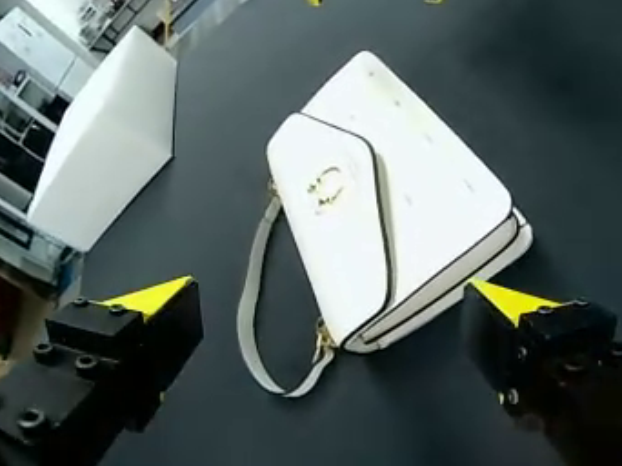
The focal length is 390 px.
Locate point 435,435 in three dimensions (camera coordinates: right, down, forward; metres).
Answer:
(0.075, 0.134, 0.214)

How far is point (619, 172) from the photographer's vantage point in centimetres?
19.2

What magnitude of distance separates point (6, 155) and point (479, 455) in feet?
13.811

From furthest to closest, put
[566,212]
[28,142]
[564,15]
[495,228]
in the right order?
[28,142]
[564,15]
[566,212]
[495,228]

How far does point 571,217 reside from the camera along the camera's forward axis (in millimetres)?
207

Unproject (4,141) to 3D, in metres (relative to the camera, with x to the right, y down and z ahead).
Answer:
(-3.145, -0.726, 2.932)

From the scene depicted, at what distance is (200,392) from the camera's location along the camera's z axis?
352 mm

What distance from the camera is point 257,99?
19.78 inches

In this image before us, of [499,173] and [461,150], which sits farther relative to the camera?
[499,173]

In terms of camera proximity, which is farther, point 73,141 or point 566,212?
point 73,141

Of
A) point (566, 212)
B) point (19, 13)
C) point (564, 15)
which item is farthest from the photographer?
point (19, 13)

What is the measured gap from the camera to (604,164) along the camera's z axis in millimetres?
200

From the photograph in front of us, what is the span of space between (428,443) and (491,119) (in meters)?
0.242

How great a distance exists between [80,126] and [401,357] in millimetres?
585

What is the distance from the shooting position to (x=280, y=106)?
0.459 metres

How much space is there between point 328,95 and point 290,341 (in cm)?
21.1

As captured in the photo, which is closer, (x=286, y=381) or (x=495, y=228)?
(x=495, y=228)

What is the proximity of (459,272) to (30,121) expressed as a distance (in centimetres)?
462.4

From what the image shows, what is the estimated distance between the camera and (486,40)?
297mm

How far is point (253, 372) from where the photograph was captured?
12.07 inches

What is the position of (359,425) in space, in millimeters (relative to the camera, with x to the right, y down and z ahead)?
(32, 138, 248)

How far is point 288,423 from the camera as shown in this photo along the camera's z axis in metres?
0.282

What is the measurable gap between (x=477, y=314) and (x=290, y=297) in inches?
9.53
